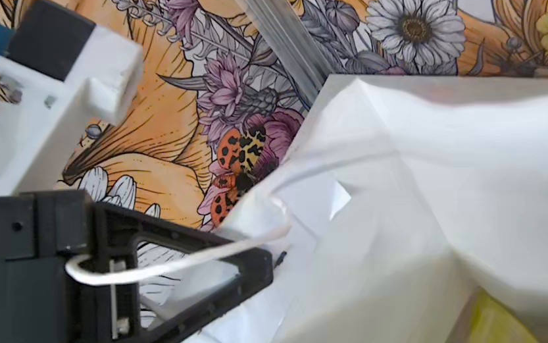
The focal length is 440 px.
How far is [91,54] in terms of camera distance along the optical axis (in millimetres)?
193

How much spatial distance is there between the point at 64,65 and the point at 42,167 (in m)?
0.040

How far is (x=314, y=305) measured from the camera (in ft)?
0.721

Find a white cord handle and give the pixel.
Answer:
(174, 268)

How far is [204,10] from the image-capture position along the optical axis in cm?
57.4

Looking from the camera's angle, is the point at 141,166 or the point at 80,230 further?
the point at 141,166

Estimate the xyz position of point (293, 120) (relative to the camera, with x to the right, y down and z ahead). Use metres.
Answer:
(0.034, -0.072, 0.700)

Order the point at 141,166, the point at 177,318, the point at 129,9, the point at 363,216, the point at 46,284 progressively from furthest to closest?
the point at 141,166 → the point at 129,9 → the point at 363,216 → the point at 177,318 → the point at 46,284

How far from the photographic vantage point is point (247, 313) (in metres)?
0.207

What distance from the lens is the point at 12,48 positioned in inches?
7.39

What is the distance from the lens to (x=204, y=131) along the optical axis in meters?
0.597

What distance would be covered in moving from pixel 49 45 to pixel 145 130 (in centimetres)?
35.8

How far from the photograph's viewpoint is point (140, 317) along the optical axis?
0.591 ft

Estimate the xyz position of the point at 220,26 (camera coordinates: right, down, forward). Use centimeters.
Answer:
(-6.6, -17.5, 59.2)

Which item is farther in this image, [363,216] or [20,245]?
[363,216]

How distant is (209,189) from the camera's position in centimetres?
61.4

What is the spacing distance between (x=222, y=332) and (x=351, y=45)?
497 mm

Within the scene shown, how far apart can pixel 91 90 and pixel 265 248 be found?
0.099 m
